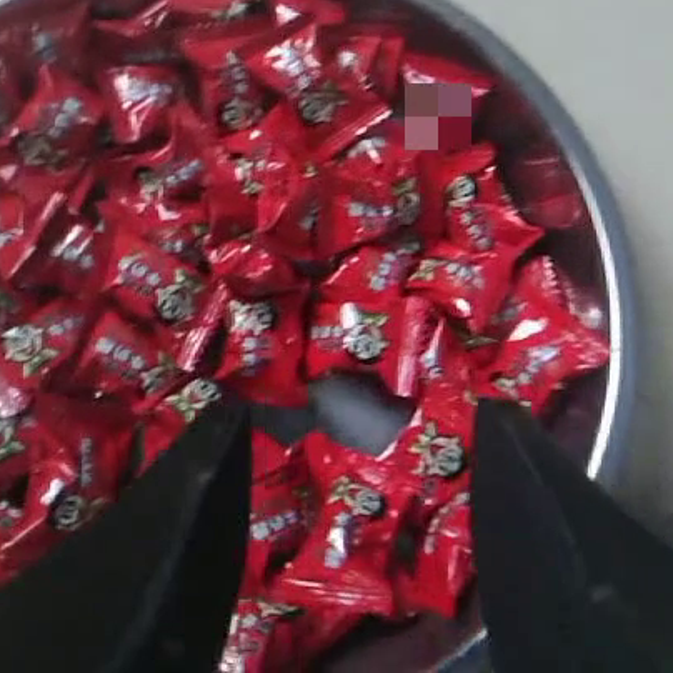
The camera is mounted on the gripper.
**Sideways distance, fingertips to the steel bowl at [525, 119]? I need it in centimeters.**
right: 5.0 cm

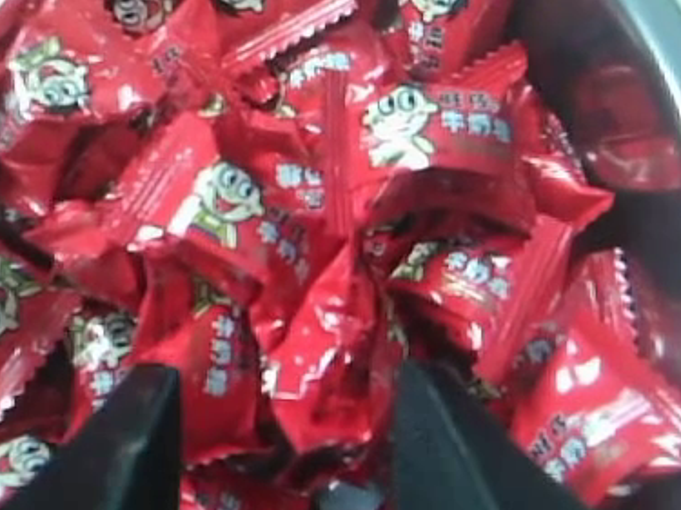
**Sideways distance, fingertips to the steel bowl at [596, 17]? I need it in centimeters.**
right: 5.4 cm

